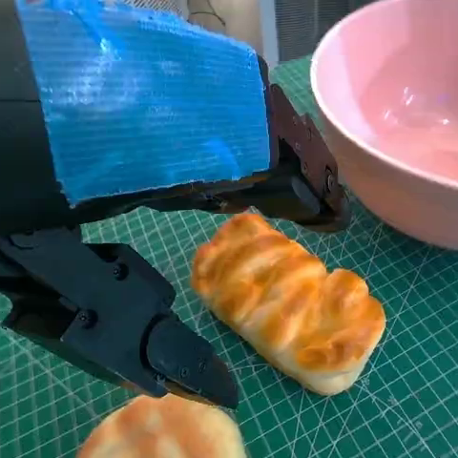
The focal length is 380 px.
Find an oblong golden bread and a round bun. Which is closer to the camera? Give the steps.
Oblong golden bread: at (288, 299), depth ≈ 18.5 cm
Round bun: at (164, 432), depth ≈ 15.1 cm
Compare the depths: 15.1 < 18.5
Closer to the camera: round bun
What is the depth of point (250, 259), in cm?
19.6
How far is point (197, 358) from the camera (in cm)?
9.7
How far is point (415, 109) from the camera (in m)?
0.297
